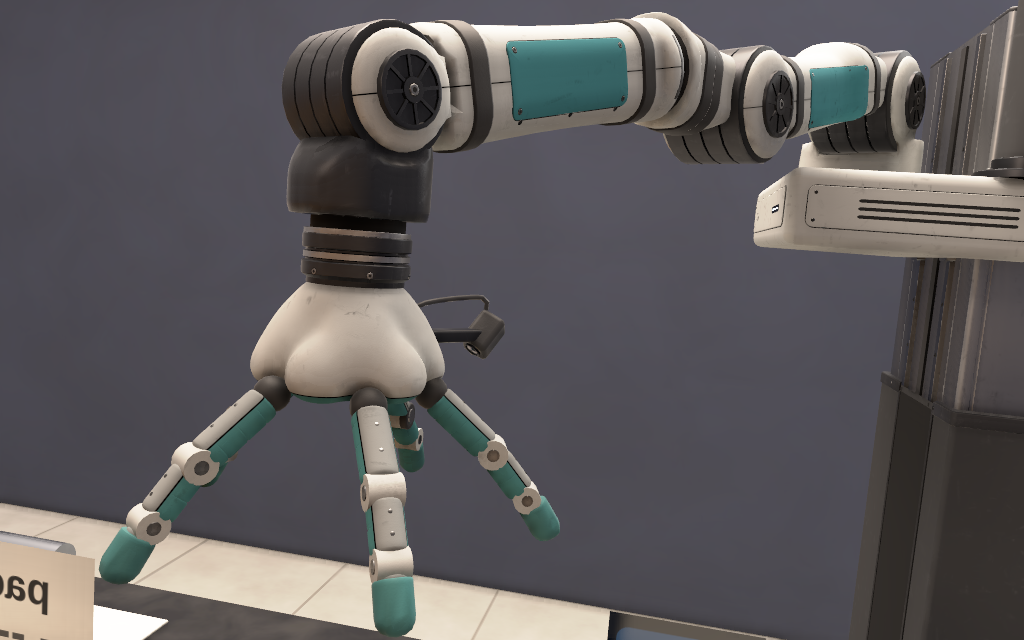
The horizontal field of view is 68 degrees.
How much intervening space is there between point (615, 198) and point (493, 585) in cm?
122.9

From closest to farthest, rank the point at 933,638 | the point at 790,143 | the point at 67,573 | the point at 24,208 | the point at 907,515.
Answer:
the point at 67,573 < the point at 933,638 < the point at 907,515 < the point at 790,143 < the point at 24,208

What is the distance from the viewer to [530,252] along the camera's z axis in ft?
7.289

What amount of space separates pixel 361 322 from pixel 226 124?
2.255m

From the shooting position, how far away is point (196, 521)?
8.313 feet

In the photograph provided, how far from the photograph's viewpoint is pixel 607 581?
7.398 feet

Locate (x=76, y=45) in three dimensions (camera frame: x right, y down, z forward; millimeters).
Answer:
(-1427, -899, 2480)

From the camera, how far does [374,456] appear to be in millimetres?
357

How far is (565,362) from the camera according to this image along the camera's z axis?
2.227 metres

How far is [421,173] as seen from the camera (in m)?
0.407

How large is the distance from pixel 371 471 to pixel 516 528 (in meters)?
2.030

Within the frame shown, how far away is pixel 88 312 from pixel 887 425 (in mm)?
2468

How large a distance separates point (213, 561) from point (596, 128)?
1.765 m

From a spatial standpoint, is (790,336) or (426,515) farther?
(426,515)

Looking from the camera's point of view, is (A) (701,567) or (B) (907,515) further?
(A) (701,567)

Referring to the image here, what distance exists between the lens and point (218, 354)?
97.03 inches

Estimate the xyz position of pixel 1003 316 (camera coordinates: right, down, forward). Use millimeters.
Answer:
(531, -4, 818)

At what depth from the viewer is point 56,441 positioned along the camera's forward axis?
262.5 cm

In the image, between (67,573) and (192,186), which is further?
(192,186)

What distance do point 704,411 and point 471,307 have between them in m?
0.743

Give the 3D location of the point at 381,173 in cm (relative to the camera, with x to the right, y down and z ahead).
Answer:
(-6.7, -7.5, 38.8)

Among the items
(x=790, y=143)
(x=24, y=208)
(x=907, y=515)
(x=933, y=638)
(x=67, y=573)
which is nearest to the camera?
(x=67, y=573)

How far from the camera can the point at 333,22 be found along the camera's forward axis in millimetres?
2290
